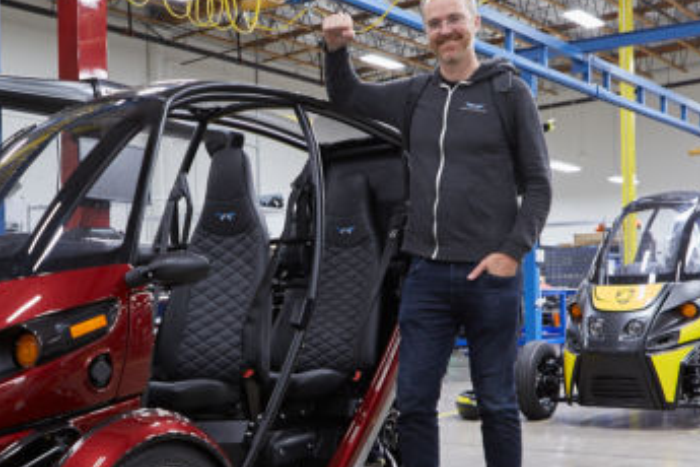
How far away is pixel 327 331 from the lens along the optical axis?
425 cm

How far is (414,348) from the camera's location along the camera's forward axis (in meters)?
3.78

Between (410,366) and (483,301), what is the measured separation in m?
0.37

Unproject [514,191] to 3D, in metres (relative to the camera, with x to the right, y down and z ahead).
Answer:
(0.59, -0.14, 3.77)

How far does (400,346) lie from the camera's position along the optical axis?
386 centimetres

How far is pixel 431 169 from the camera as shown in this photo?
3.79 meters

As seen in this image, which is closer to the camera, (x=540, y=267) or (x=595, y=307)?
(x=595, y=307)

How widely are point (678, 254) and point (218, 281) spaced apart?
467 cm

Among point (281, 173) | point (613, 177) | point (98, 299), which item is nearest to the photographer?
point (98, 299)

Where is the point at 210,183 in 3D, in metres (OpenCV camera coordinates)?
(-0.54, -0.19, 3.94)

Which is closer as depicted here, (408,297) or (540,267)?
(408,297)

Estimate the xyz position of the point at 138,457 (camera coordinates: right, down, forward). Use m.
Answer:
(-0.56, 0.60, 2.66)

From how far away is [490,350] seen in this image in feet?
12.3

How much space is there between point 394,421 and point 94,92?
1.97 meters

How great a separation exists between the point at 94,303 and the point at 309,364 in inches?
57.3

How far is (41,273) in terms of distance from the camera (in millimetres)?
2834

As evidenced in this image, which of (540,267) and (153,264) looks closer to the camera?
(153,264)

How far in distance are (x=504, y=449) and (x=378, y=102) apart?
140 cm

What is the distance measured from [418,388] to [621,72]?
1264cm

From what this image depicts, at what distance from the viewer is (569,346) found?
24.6 ft

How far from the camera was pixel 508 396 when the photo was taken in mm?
3767

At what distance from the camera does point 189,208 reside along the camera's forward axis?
3.81 metres

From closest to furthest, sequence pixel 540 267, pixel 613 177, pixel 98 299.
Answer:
pixel 98 299 → pixel 540 267 → pixel 613 177
